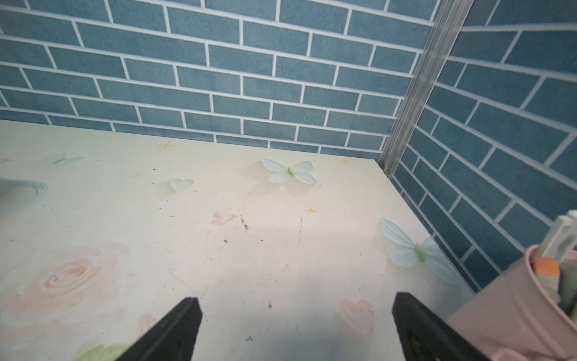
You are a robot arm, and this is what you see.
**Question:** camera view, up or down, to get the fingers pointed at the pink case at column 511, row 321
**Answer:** Go down to aim at the pink case.

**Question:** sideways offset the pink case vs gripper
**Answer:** 139 mm to the right, more or less.

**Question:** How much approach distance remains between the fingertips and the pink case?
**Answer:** Approximately 17 mm.

